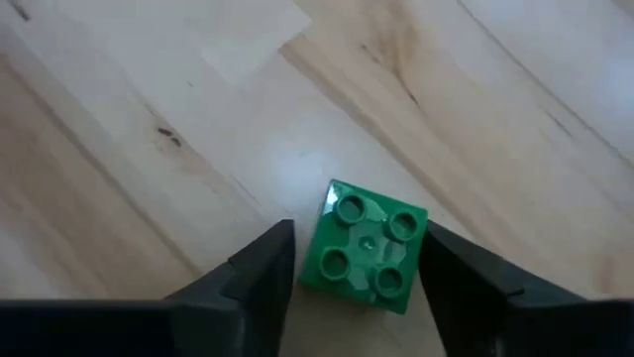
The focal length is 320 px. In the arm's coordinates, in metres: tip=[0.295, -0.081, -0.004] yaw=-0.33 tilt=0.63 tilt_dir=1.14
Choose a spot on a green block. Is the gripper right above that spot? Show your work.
Green block: at (362, 258)
Going straight down, the gripper lands at: (354, 234)
Error right in the picture ~ -0.001 m
Error up in the picture ~ -0.008 m
Picture right, in the arm's axes = (cos(yaw), sin(yaw)) = (cos(-0.33), sin(-0.33)) = (0.946, -0.324)
Picture up, in the arm's axes = (-sin(yaw), cos(yaw)) = (0.324, 0.946)
Move = error right * picture right + error up * picture up = -0.001 * (0.946, -0.324) + (-0.008) * (0.324, 0.946) = (-0.004, -0.007) m
Target = tip + move = (0.295, -0.081) + (-0.004, -0.007) = (0.291, -0.088) m
Distance to move = sqrt((-0.004)**2 + (-0.007)**2) = 0.008 m
Lined up (within 0.02 m)? 0.008 < 0.02, so yes
